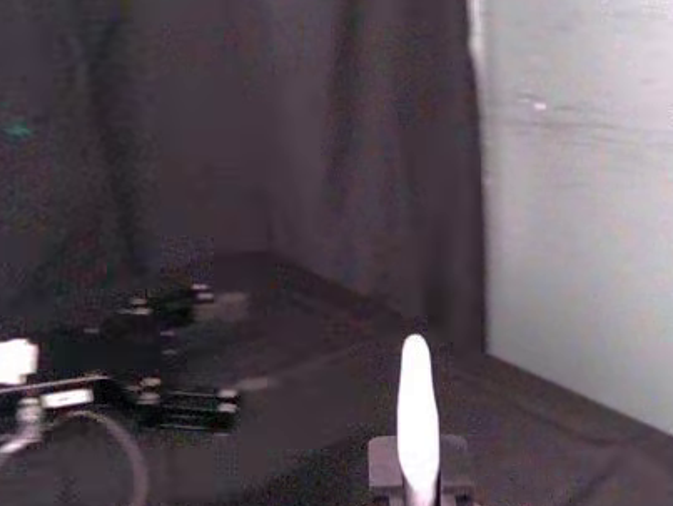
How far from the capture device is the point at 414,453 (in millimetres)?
143

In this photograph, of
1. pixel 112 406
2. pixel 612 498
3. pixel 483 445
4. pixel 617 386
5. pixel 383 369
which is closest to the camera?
pixel 112 406

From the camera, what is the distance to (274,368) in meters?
0.601

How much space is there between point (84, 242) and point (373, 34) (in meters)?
0.424

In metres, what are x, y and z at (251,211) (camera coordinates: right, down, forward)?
(-0.108, -0.054, 0.845)

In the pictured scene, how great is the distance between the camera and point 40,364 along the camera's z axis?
0.373 meters

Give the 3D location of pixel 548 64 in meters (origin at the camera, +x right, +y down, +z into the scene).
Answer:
(0.260, -0.231, 0.778)

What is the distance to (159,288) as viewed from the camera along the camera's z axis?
0.771 m

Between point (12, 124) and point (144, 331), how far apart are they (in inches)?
15.73

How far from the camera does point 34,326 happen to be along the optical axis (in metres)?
0.715

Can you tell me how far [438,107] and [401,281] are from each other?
25.3cm

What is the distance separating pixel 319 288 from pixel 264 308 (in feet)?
0.206

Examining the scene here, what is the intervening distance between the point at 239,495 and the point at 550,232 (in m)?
0.566

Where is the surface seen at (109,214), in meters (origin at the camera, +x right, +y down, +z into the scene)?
(-0.258, -0.045, 0.763)

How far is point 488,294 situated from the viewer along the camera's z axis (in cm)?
101.1

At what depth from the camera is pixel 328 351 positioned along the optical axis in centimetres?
61.2

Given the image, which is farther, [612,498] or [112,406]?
[612,498]

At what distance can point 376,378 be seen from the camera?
1.871 feet

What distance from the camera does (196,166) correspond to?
79.1 cm

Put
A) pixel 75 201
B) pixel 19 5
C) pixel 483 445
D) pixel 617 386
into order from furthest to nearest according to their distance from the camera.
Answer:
pixel 617 386
pixel 75 201
pixel 19 5
pixel 483 445

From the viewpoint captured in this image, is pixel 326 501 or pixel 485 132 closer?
pixel 326 501

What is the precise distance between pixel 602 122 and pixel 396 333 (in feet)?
1.189
